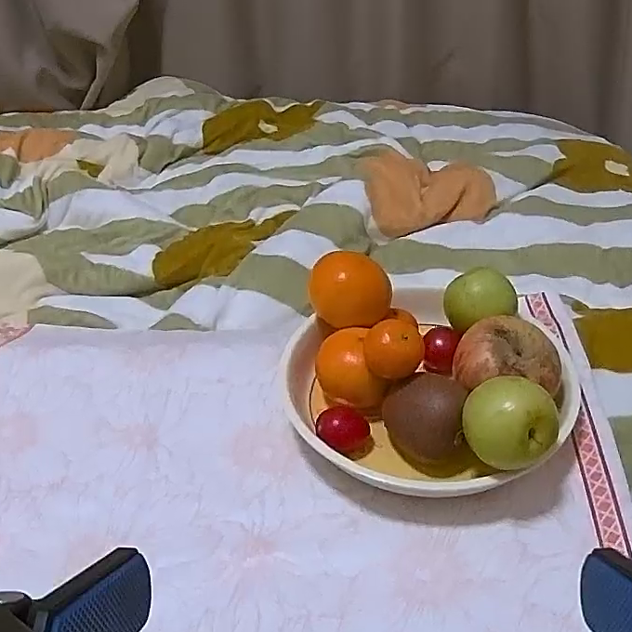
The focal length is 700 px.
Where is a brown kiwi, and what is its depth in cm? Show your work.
Pixel: (425, 415)
Edges: (416, 465), (427, 373)
Apparent span = sqrt((427 - 416)^2 + (465 - 373)^2) = 93 px
Real span: about 5.7 cm
Depth = focal length * real span / apparent span = 700 * 5.7 / 93 = 42.9 cm
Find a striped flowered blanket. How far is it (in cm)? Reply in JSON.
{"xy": [183, 211], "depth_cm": 104.9}
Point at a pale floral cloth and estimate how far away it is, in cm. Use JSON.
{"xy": [211, 490], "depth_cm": 43.0}
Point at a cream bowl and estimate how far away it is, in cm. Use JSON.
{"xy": [350, 462], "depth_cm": 40.1}
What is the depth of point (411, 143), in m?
1.218
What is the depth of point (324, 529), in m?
0.410
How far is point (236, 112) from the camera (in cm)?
127.3
